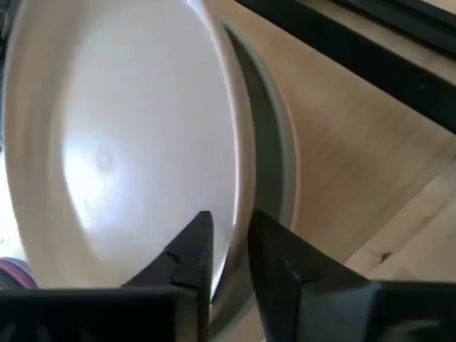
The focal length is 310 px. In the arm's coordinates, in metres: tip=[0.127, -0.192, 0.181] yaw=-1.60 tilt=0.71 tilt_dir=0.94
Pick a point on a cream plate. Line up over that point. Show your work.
Cream plate: pixel (130, 156)
Where the gripper would land: (237, 221)
Offset right in the image ≈ -0.061 m
Offset up in the image ≈ 0.026 m
Image right, in the arm's axes = (cos(yaw), sin(yaw)) = (cos(-1.60), sin(-1.60)) = (-0.029, -1.000)
Image up, in the arm's axes = (-sin(yaw), cos(yaw)) = (1.000, -0.029)
Move = offset right × image right + offset up × image up = -0.061 × (-0.029, -1.000) + 0.026 × (1.000, -0.029) = (0.028, 0.060) m
Goal = tip + move = (0.127, -0.192) + (0.028, 0.060) = (0.155, -0.132) m
Distance to move = √(0.028² + 0.060²) = 0.066 m
Lined up before moving (within 0.02 m)? 0.066 ≥ 0.02, so no
